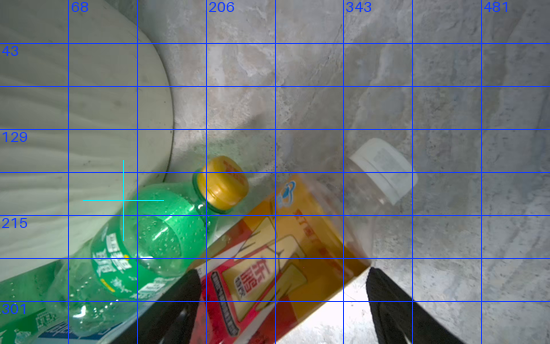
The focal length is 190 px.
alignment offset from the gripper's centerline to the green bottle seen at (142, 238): Left by 7.6 centimeters; up by 0.7 centimeters.
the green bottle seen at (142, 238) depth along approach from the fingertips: 1.9 centimeters.
